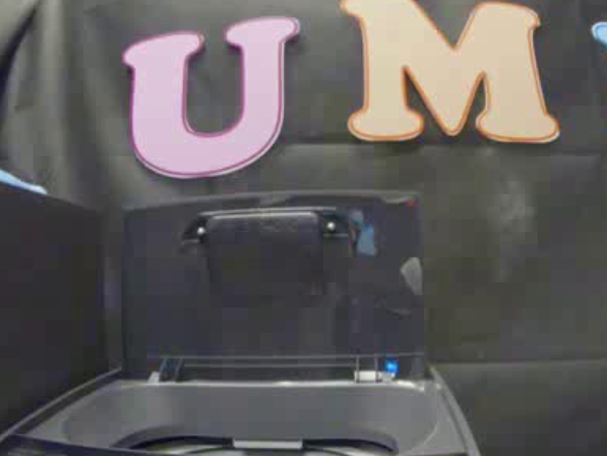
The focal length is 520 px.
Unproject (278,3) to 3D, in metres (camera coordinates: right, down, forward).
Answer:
(-0.051, -0.428, 0.784)

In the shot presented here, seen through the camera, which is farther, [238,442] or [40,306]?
[238,442]

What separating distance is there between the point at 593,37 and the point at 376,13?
0.37 metres

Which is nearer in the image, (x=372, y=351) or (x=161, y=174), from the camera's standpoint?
(x=372, y=351)

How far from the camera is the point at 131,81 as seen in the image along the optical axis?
0.82 m

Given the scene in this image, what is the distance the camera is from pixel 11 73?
829 mm

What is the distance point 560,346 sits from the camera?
67.4 centimetres

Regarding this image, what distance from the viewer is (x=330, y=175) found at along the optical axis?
2.415 feet

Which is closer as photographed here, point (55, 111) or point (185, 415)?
point (185, 415)

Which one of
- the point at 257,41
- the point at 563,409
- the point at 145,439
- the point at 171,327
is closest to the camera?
the point at 145,439

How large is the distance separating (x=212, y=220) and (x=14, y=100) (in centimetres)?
58.8

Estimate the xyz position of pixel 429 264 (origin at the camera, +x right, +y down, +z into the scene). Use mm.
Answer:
(177, 57, 712)

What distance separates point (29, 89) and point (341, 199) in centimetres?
68.6

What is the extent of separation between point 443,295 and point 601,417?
1.124 ft

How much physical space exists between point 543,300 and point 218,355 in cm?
47.0

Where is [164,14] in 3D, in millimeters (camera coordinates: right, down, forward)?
(-250, -436, 820)

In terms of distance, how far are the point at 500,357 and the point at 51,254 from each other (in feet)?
1.98

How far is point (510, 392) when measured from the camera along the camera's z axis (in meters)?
0.67

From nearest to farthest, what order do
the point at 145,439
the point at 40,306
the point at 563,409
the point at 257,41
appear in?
the point at 40,306, the point at 145,439, the point at 563,409, the point at 257,41

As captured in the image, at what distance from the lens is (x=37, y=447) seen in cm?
29.5

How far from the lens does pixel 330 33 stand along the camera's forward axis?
29.86 inches

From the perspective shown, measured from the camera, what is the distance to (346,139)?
73.8cm

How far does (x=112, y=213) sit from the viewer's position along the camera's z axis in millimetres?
805
